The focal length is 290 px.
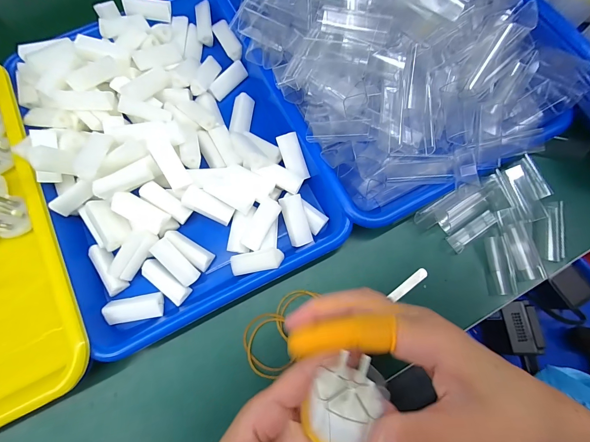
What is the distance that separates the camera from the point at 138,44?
0.996 feet

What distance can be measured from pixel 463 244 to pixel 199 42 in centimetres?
35.1

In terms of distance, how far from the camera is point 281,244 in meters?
0.270

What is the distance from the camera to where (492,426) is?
0.135 m

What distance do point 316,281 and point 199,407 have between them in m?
0.143

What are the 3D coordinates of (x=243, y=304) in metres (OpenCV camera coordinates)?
(-0.047, 0.077, 0.266)

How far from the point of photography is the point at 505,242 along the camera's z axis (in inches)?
10.54

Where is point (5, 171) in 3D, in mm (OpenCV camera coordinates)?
(-282, -49, 286)

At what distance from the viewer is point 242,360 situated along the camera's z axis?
0.255 metres

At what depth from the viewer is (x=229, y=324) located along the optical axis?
0.261 meters

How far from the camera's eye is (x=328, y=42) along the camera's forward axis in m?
0.247

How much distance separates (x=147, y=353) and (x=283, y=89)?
0.269m

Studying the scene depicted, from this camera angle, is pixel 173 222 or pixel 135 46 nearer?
pixel 173 222

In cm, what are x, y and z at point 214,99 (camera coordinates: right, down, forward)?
(-8.6, -13.1, 31.3)

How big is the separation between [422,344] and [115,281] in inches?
9.57

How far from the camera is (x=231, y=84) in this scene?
320 millimetres

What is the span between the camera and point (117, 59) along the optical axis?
0.284 metres

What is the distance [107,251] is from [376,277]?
239mm

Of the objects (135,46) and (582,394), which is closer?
(582,394)

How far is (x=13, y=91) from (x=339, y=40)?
1.061 feet
